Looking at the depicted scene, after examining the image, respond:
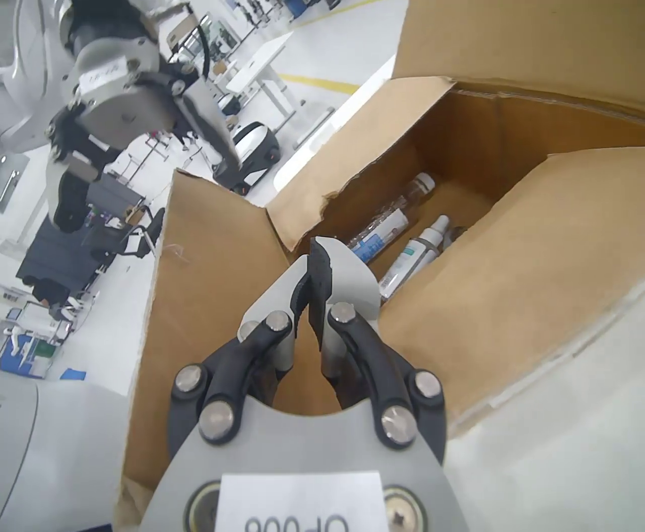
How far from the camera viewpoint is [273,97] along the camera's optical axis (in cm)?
234.3

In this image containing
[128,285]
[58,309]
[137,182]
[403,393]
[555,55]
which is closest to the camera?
[403,393]

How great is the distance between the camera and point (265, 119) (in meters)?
2.926

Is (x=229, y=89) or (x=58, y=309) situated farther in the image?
(x=58, y=309)

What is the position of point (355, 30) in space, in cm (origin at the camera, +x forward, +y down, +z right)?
(272.1, -266.1, 48.0)

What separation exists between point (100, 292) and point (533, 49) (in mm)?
5348

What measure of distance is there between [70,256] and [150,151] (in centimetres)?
290.3

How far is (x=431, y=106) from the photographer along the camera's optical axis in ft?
0.681

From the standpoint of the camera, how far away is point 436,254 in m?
0.296

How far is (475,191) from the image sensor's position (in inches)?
12.59

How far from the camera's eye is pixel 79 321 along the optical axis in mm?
3877

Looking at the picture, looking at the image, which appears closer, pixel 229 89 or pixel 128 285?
pixel 229 89

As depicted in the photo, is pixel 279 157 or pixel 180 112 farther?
pixel 279 157

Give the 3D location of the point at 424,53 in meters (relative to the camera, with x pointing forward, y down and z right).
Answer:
(0.249, -0.220, 0.120)

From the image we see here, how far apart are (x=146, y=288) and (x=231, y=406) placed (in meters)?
3.314

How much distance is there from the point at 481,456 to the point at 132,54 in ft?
1.399

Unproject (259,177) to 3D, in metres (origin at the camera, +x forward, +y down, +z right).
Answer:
(2.215, -0.707, -0.516)

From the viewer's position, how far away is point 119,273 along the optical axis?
372.4 centimetres

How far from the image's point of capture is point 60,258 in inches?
155.45

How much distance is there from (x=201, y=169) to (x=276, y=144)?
2030 millimetres

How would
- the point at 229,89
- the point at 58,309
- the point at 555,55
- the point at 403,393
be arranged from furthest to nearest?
the point at 58,309 → the point at 229,89 → the point at 555,55 → the point at 403,393

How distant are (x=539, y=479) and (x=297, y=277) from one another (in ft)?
0.897

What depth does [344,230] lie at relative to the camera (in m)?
0.371
